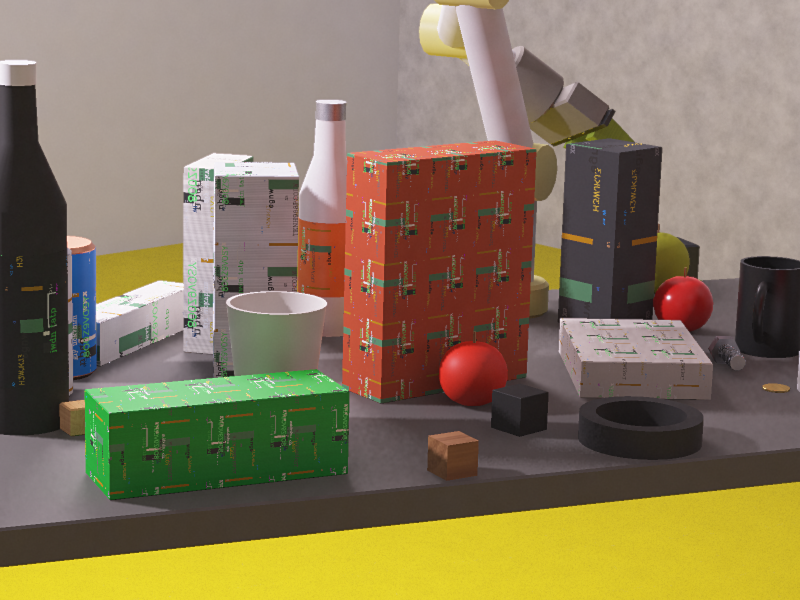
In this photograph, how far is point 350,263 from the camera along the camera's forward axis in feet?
5.699

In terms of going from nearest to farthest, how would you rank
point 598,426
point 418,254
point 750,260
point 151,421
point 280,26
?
point 151,421, point 598,426, point 418,254, point 750,260, point 280,26

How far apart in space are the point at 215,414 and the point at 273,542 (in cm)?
174.0

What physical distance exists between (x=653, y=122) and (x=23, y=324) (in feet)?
12.608

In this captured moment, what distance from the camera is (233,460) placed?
1.489 metres

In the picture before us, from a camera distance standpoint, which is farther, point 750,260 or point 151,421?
point 750,260

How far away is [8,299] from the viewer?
1580mm

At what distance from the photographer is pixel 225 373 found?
1.780 m

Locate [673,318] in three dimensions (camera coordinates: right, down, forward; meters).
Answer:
(0.278, 0.019, 1.990)

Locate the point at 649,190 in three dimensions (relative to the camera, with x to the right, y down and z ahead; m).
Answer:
(0.253, -0.111, 1.992)

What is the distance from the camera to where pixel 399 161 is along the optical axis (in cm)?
168.5

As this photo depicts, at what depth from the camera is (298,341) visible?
160.1 cm

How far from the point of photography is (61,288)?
160.3cm

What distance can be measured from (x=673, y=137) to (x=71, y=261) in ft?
12.129

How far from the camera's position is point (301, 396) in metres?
1.500

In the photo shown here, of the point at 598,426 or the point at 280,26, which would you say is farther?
the point at 280,26

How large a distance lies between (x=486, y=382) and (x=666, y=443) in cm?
18.5
